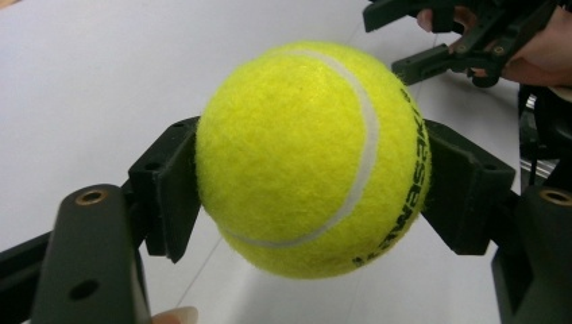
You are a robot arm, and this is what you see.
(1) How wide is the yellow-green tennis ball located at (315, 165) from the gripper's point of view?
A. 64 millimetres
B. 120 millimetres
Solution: A
